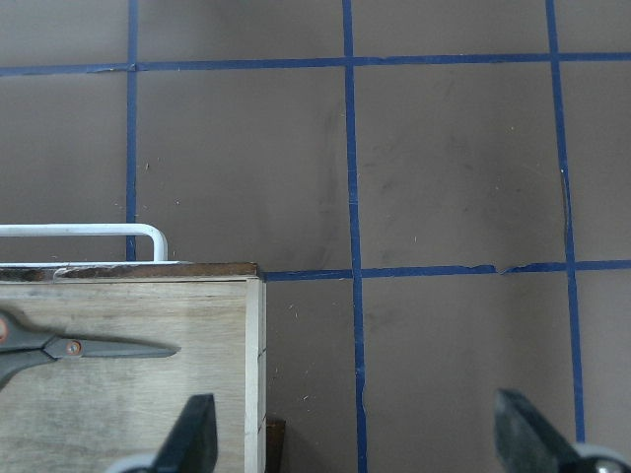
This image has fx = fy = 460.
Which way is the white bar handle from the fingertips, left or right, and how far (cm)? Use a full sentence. The off-center distance of the white bar handle from the gripper centerline is 21.7 centimetres to the left.
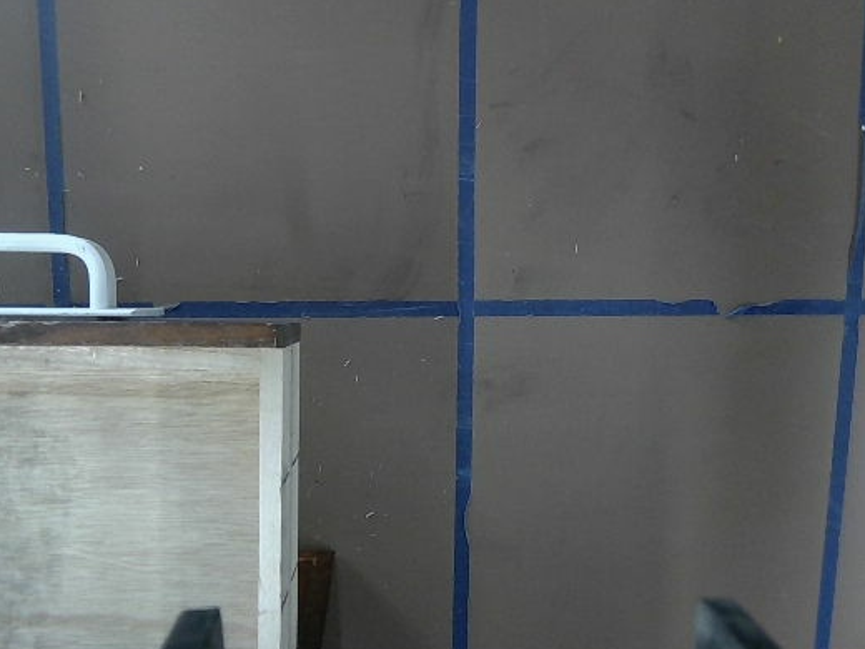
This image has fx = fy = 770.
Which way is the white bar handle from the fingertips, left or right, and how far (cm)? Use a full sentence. The off-center distance of the white bar handle from the gripper centerline is 14.0 centimetres to the left.
